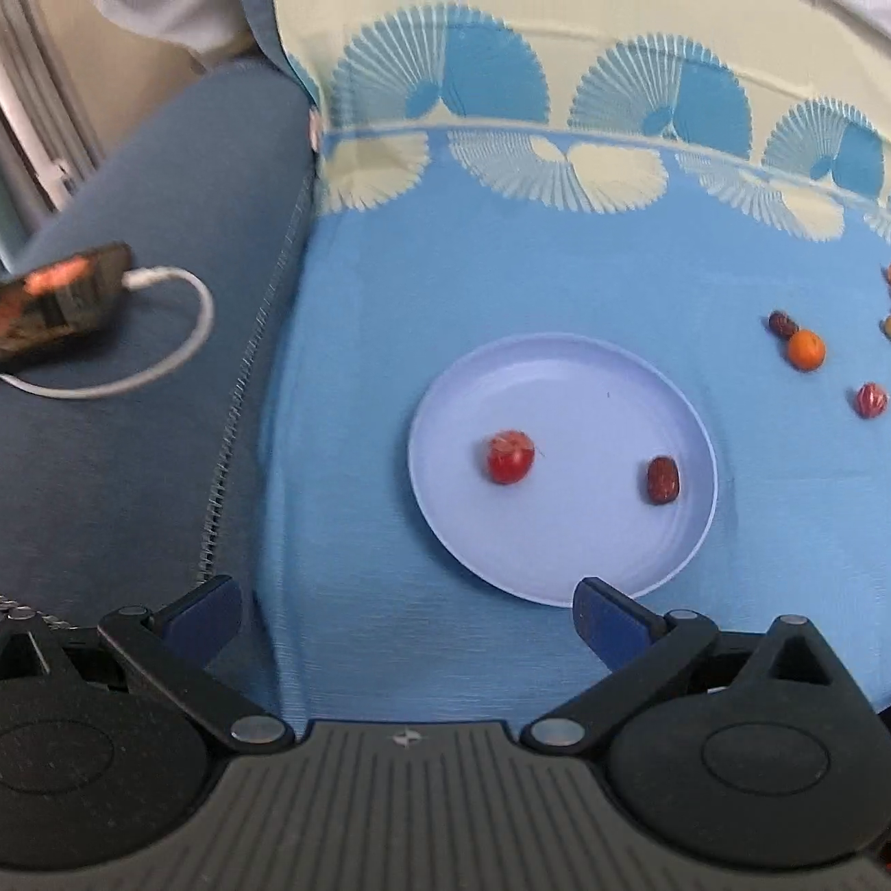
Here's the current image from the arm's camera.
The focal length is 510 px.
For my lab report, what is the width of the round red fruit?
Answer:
Approximately 0.033 m.
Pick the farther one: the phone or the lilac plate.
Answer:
The lilac plate.
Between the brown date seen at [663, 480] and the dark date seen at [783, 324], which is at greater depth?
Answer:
The dark date.
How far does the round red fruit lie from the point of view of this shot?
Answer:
Approximately 0.310 m.
